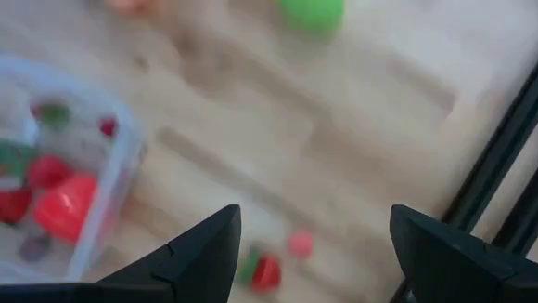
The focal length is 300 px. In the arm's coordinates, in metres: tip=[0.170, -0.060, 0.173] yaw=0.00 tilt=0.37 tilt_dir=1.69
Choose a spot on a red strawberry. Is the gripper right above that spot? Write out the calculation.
Red strawberry: at (15, 199)
Spot straight below the gripper: (315, 188)
Offset right in the image ~ -0.276 m
Offset up in the image ~ -0.011 m
Image right, in the arm's axes = (cos(yaw), sin(yaw)) = (cos(0.00), sin(0.00)) = (1.000, 0.000)
Image up, in the arm's axes = (-sin(yaw), cos(yaw)) = (0.000, 1.000)
Move = offset right * image right + offset up * image up = -0.276 * (1.000, 0.000) + (-0.011) * (0.000, 1.000) = (-0.276, -0.011) m
Target = tip + move = (0.170, -0.060) + (-0.276, -0.011) = (-0.106, -0.071) m
Distance to move = sqrt((-0.276)**2 + (-0.011)**2) = 0.276 m
Lined up (within 0.02 m)? 0.276 >= 0.02, so no
